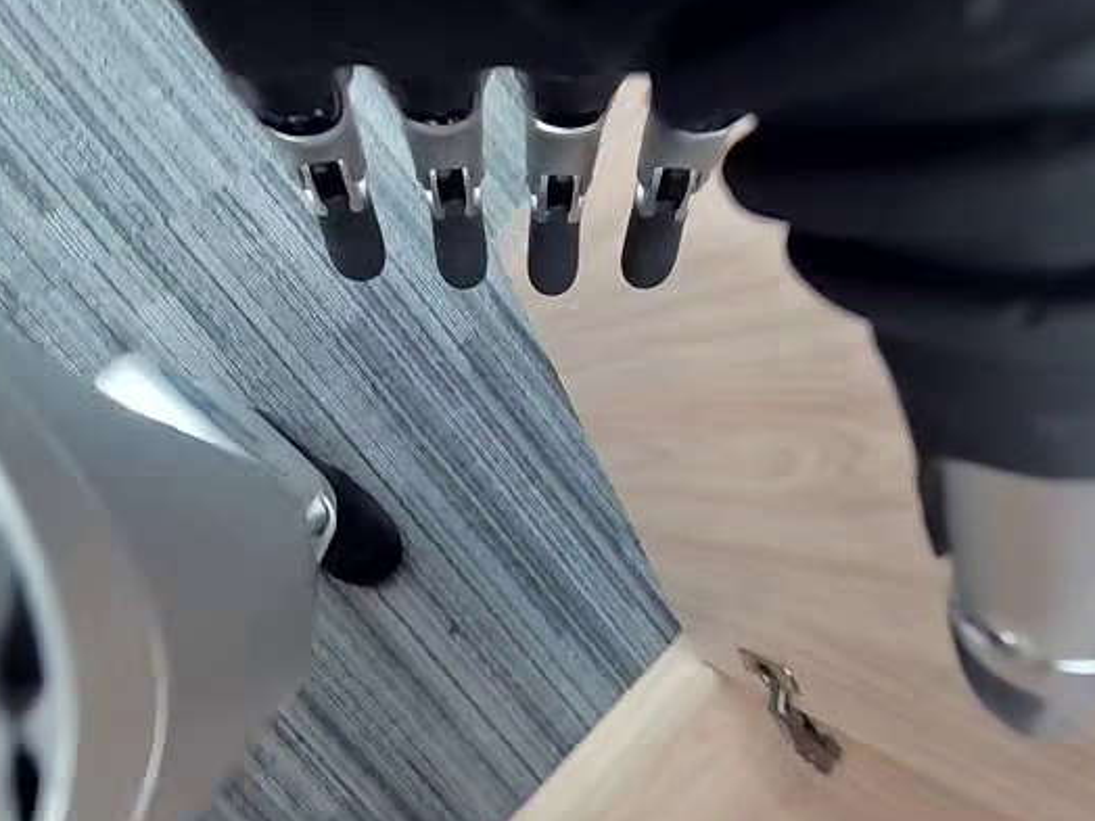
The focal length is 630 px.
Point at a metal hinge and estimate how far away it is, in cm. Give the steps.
Position in the image: (816, 746)
Edge pixels: (752, 653), (832, 770)
Apparent size = sqrt((832 - 752)**2 + (770 - 653)**2) = 142 px
True size ~ 10.5 cm
Depth = focal length * true size / apparent size = 630 * 10.5 / 142 = 46.6 cm
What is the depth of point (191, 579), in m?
0.204
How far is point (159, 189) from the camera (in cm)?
52.0
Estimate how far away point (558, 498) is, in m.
0.610
